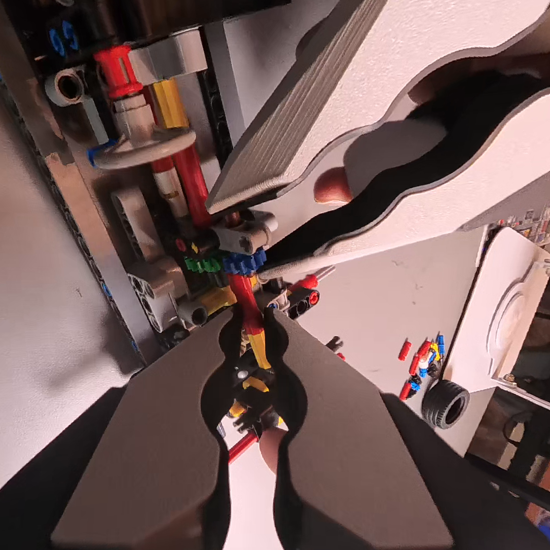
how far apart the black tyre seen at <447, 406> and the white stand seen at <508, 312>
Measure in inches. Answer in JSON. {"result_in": 5.5}
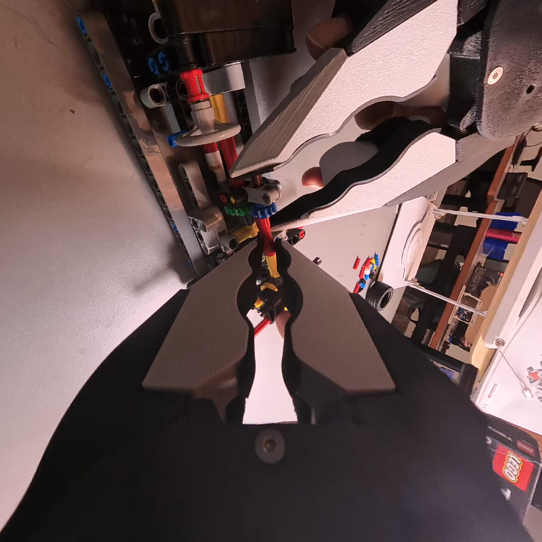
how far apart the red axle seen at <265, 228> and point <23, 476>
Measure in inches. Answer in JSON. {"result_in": 6.8}
